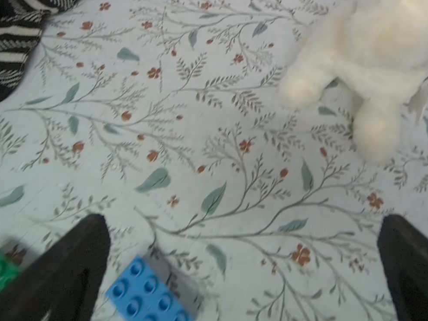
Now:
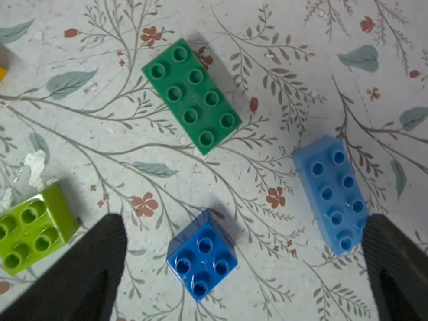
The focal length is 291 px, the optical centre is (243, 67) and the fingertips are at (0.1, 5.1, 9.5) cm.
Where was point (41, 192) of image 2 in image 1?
out of view
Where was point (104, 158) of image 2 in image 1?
out of view
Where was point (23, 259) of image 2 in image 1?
out of view
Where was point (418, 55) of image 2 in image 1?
[200, 154]
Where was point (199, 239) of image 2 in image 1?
out of view
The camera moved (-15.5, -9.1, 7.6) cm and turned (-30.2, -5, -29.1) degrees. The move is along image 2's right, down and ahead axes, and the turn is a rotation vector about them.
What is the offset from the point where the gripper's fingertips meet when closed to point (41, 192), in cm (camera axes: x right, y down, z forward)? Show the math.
Match in image 1: out of view, so can't triangulate
Estimated depth ~ 16.6 cm
Right of the camera ~ -11.5 cm
Down from the camera ~ 6.7 cm
From the fingertips = (right, down, depth) - fingertips = (-11.5, 6.7, 16.6) - (0.1, 5.1, 9.5) = (-11.6, 1.6, 7.1) cm
Would closing now pinch that exact spot? no
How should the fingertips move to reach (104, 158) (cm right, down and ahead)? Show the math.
Match in image 1: out of view, so can't triangulate
Estimated depth ~ 19.0 cm
Right of the camera ~ -9.1 cm
Down from the camera ~ 5.6 cm
From the fingertips = (right, down, depth) - fingertips = (-9.1, 5.6, 19.0) - (0.1, 5.1, 9.5) = (-9.2, 0.5, 9.5) cm
Would closing now pinch that exact spot? no
